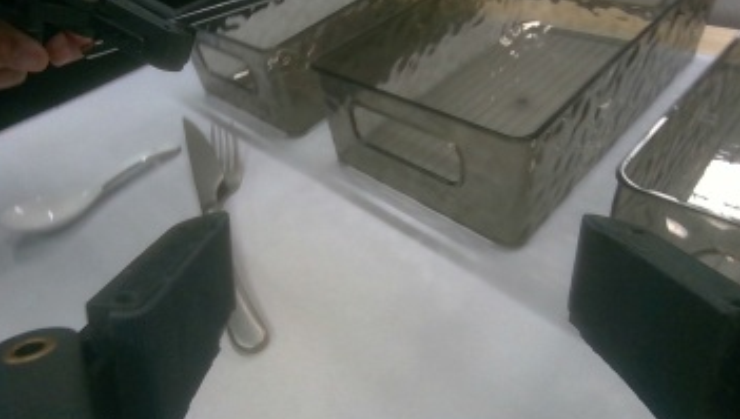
How much farther from the viewer is the surface at (644, 140) than the surface at (679, 403) in inches?
=> By about 4.5 inches.
What depth would a depth sensor at the camera report for the surface at (262, 72) in inches?
=> Approximately 13.1 inches.
How far does the camera sit from the surface at (154, 41) in inches?
=> Somewhere near 8.9 inches.
Is the surface at (412, 253) farther from the camera than the surface at (528, 131)?
=> no
Need depth of the surface at (361, 314) from the camera. Answer in inches.
=> Around 9.4 inches.
